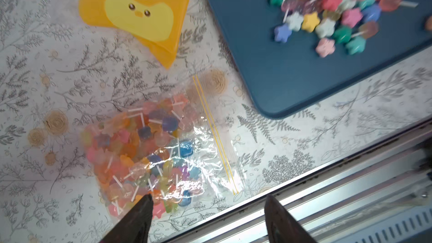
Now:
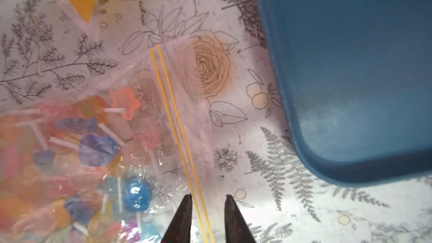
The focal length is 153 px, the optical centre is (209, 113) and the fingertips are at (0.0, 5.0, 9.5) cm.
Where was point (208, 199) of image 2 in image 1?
[222, 143]
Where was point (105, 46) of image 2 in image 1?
[168, 77]
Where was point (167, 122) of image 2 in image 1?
[199, 108]
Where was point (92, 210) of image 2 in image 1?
[164, 159]
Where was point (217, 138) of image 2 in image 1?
[223, 112]
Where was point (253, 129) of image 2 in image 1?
[238, 105]
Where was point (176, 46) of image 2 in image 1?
[201, 74]
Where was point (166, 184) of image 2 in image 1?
[200, 140]
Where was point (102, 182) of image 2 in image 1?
[170, 142]
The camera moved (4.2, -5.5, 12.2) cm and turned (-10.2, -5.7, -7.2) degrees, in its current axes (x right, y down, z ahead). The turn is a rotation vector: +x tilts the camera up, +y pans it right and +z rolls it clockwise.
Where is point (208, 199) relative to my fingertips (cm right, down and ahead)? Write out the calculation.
In image 1: (222, 143)
Lens distortion: small
Without the rotation = (222, 143) rotated by (10.2, 5.7, 7.2) degrees = (235, 118)
Disparity in y = 118 - 199 = -81 px
Pixels from centre = 118 - 113 = 5 px
Depth = (focal length · move down - pixels from centre · move ahead) / disparity = (153 · (-5.5) - 5 · 12.2) / (-81) = (-841.5 - 61) / (-81) = -902.5 / (-81) = 11.1 cm
Right of the camera ≈ -0.1 cm
Down from the camera ≈ 5.8 cm
Offset = (right, down, depth) - fingertips = (-0.1, 5.8, 11.1) - (0.0, 5.0, 9.5) = (-0.1, 0.8, 1.6) cm
Is that point where the fingertips would close? maybe
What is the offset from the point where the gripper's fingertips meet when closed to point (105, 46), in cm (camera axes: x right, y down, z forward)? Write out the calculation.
In image 1: (168, 77)
Lens distortion: small
Without the rotation = (168, 77) rotated by (10.2, 5.7, 7.2) degrees = (189, 44)
Disparity in x = 189 - 105 = 84 px
Pixels from centre = 189 - 209 = -20 px
Depth = (focal length · move right - pixels from centre · move ahead) / disparity = (153 · 4.2 - (-20) · 12.2) / 84 = (642.6 - (-244)) / 84 = 886.6 / 84 = 10.6 cm
Right of the camera ≈ -7.2 cm
Down from the camera ≈ -4.4 cm
Offset = (right, down, depth) - fingertips = (-7.2, -4.4, 10.6) - (0.0, 5.0, 9.5) = (-7.2, -9.4, 1.1) cm
Is that point where the fingertips would close? no
